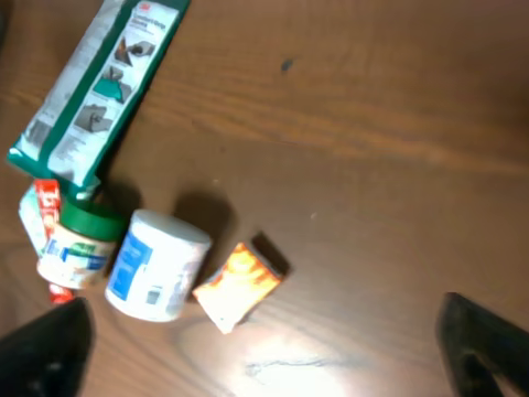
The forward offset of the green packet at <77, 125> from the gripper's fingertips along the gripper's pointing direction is 35.4 centimeters.
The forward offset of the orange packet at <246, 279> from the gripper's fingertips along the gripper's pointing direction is 19.4 centimeters.
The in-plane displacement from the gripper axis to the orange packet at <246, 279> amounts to 1.3 centimeters left and 13.3 centimeters down.
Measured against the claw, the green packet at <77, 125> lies left.
